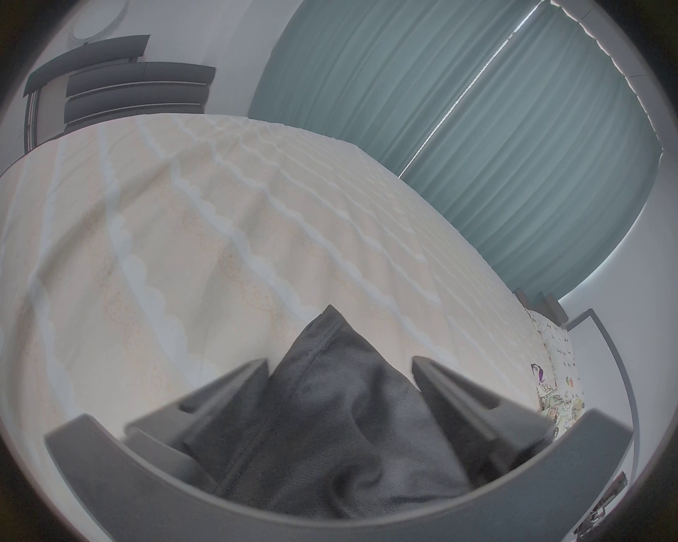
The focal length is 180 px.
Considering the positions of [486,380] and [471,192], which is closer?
[486,380]

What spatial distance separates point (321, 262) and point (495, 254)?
5.022ft

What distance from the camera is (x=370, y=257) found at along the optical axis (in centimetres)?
22.0

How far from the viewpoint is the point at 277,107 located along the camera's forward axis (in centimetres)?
127.1

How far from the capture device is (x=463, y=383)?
6.4 centimetres

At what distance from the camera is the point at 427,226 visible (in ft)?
1.631

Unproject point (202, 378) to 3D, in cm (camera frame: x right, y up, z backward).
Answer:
(-6.8, -5.4, -7.0)

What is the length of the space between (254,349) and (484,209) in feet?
4.888

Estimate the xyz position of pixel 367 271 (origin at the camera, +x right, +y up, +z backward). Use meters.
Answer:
(0.033, 0.000, -0.199)

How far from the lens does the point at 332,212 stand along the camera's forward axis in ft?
0.795

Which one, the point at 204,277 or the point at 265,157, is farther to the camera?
the point at 265,157

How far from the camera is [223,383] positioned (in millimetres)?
67

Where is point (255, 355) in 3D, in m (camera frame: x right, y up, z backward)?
(-0.046, -0.048, -0.093)

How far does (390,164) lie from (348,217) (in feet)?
3.961

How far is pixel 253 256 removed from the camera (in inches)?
5.26

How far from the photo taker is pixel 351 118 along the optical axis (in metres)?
1.111

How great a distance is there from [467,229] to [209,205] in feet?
4.843

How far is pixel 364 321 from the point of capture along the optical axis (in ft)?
0.499

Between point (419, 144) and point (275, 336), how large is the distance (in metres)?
1.407

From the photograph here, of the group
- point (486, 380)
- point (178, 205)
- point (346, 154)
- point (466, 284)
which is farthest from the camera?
point (346, 154)

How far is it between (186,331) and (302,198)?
19.9cm

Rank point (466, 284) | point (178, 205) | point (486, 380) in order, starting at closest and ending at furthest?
1. point (178, 205)
2. point (486, 380)
3. point (466, 284)

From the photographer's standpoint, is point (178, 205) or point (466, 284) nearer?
point (178, 205)
